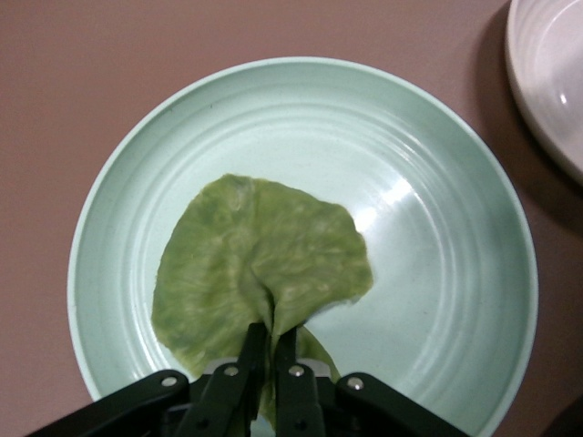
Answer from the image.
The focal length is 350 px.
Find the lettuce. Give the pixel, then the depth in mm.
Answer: (260, 273), 157mm
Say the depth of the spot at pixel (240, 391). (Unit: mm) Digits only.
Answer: 109
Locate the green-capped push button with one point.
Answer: not in view
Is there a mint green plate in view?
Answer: yes
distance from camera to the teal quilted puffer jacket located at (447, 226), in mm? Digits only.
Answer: teal quilted puffer jacket not visible
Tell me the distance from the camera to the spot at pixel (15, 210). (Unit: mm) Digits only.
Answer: 189
